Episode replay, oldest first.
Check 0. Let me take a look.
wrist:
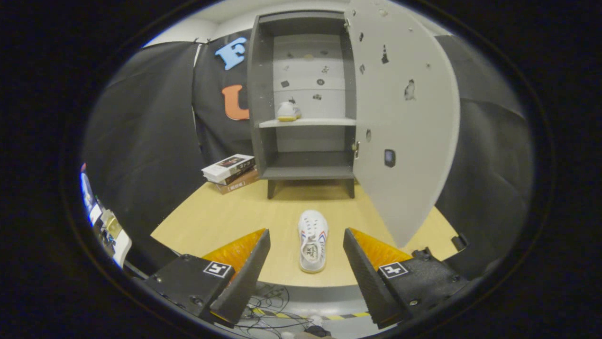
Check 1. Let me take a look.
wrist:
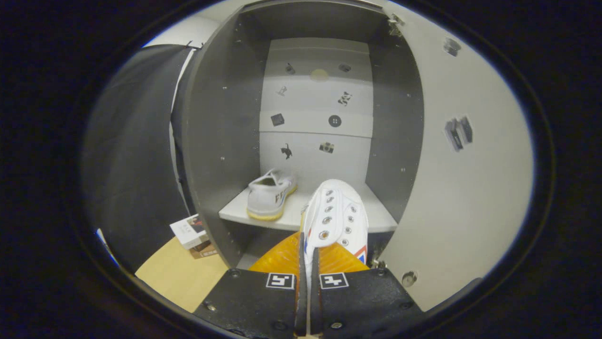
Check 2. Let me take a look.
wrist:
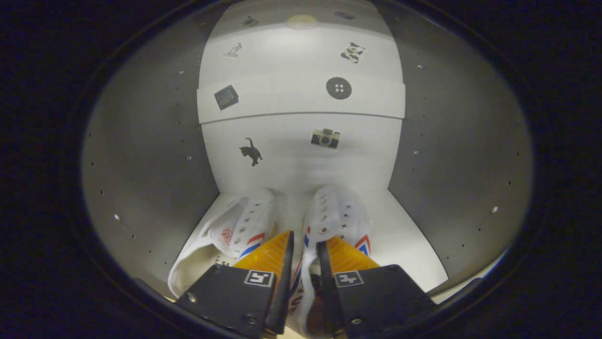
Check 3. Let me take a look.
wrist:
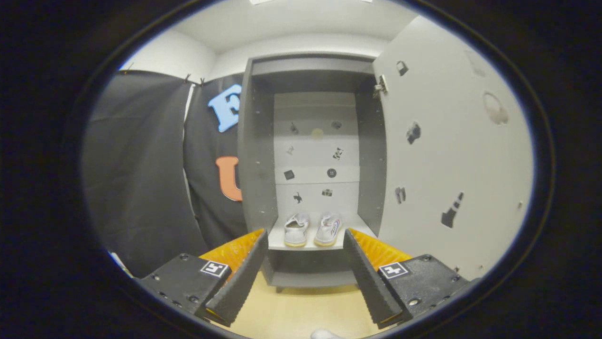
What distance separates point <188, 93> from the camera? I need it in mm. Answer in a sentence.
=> Its depth is about 860 millimetres.
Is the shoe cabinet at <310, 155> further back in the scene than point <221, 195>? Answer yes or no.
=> No.
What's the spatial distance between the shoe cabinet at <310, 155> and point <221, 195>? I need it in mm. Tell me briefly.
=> ~640 millimetres
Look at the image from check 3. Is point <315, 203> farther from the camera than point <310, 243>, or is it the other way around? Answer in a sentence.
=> It would be point <315, 203>.
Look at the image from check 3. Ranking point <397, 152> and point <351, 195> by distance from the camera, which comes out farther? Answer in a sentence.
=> Point <351, 195>, it's more distant.
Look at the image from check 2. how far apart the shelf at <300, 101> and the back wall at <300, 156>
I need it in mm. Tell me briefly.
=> Just about 100 millimetres.
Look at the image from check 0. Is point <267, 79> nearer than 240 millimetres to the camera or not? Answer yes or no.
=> No.
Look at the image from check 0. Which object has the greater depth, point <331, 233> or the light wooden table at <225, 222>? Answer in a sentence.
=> The light wooden table at <225, 222> is deeper.
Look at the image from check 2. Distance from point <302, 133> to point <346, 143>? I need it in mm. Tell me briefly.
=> About 71 millimetres.
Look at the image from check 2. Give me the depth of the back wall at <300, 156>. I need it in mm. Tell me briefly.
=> Depth: 249 millimetres.
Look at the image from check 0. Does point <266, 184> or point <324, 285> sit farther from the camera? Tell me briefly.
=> Point <266, 184>, I'd say.
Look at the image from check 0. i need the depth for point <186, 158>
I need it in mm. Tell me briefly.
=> Close to 927 millimetres.
